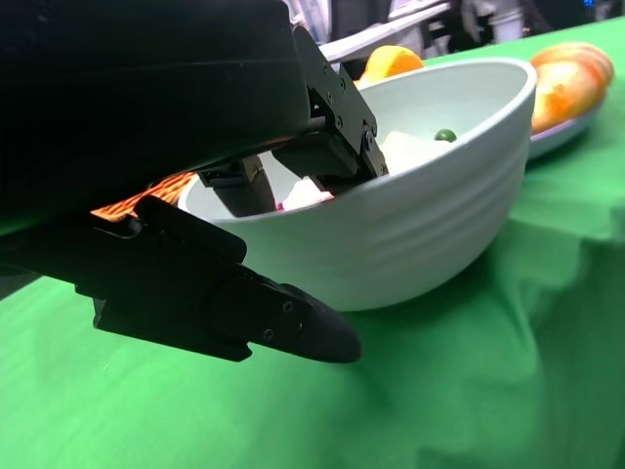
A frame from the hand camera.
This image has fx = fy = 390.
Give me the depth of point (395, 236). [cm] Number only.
15
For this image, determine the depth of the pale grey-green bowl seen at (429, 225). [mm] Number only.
150
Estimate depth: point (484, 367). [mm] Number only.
168
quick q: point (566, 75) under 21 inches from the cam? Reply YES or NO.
YES.
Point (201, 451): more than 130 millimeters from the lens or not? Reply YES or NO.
YES.
